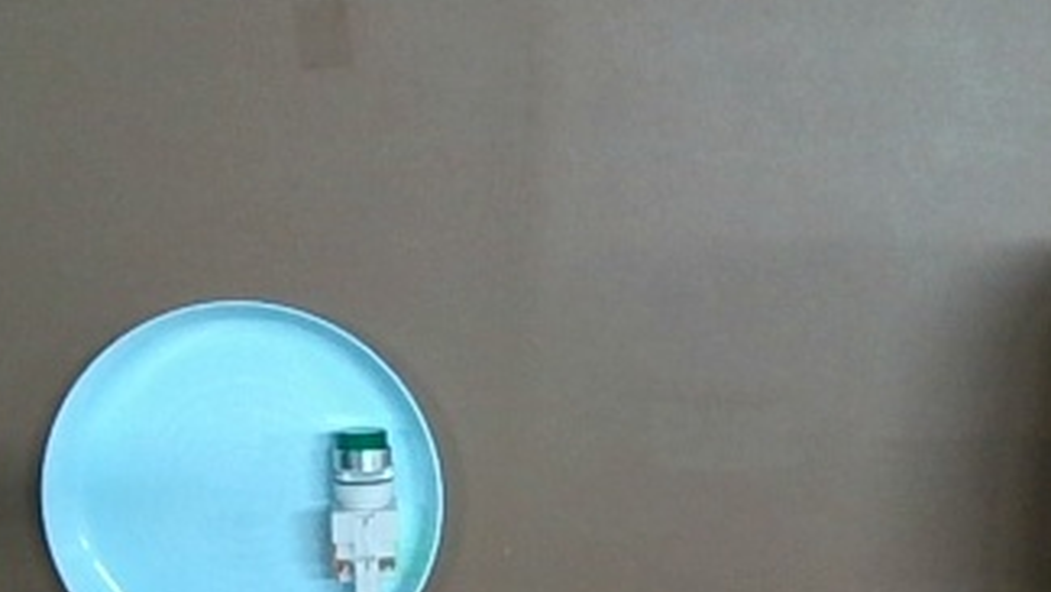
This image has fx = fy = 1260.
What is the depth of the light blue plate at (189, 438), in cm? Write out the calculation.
Real span ≈ 18.5 cm
Edges: (43, 498), (441, 498)
Span in pixels = 441 - 43 = 398 px
Depth = focal length × real span / span in pixels = 1260 × 18.5 / 398 = 58.6 cm
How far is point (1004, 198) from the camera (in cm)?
58.3
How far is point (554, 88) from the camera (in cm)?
57.1
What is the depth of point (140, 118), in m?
0.568
